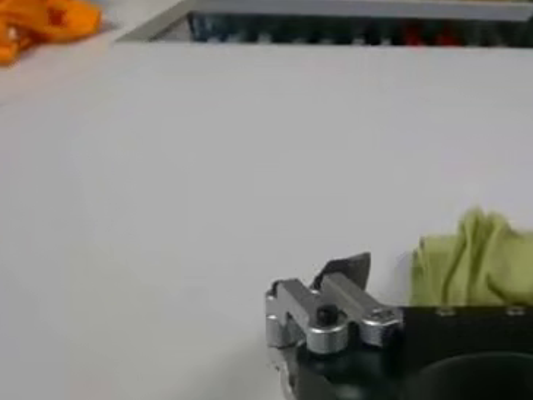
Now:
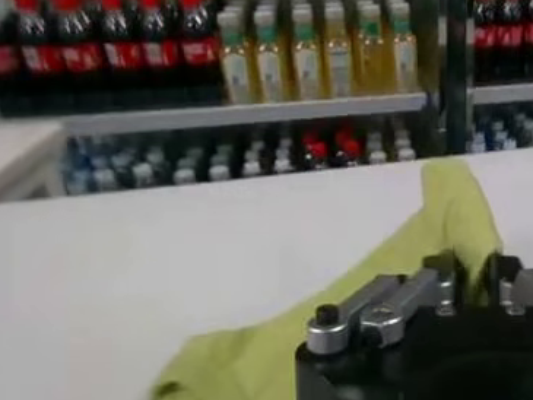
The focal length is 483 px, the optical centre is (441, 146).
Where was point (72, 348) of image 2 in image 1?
[244, 154]
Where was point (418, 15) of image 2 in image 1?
out of view
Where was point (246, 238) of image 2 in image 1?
[386, 92]
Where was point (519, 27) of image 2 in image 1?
out of view
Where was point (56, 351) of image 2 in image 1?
[231, 155]
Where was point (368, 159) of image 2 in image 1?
hidden
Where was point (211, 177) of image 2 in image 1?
hidden
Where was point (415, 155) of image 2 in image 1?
hidden
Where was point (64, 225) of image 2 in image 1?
[217, 64]
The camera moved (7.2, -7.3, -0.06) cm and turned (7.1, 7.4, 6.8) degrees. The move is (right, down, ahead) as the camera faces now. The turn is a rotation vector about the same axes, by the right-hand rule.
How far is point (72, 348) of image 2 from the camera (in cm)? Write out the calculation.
Same point in image 1: (244, 154)
Lens distortion: small
Corrected for the turn = (244, 154) rotated by (-7.1, -7.4, -6.8) degrees = (170, 246)
Shift in y = 246 - 348 = -102 px
Pixels from centre = 246 - 146 = 100 px
Depth = (focal length * move down - pixels from centre * move ahead) / shift = (483 * (-7.3) - 100 * (-0.06)) / (-102) = (-3525.9 - (-6)) / (-102) = -3519.9 / (-102) = 34.5 cm
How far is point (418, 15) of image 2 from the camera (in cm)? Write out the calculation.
Same point in image 1: out of view, so can't triangulate
Estimated depth ≈ 107.5 cm
